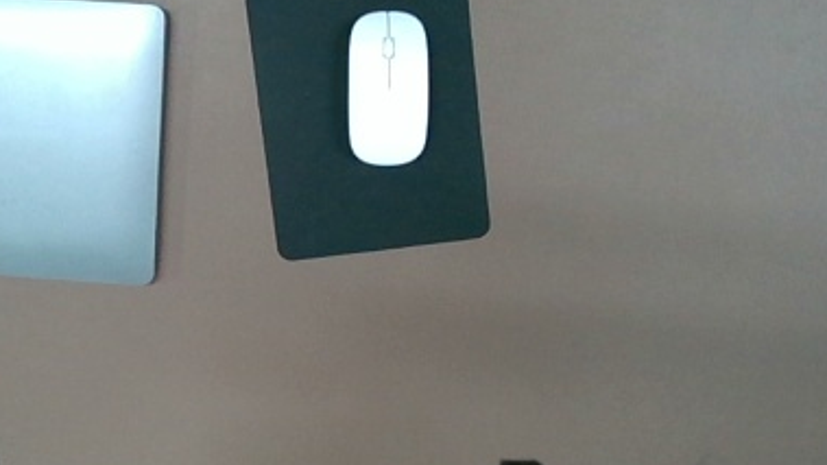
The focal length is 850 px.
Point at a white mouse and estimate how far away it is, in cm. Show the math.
Location: (389, 55)
Edge pixels: (389, 12), (389, 164)
Span in pixels = 164 - 12 = 152 px
Actual span ~ 11.3 cm
Depth = focal length * actual span / span in pixels = 850 * 11.3 / 152 = 63.2 cm
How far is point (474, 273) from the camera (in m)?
0.66
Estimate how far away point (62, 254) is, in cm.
65.0
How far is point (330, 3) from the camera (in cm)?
63.0
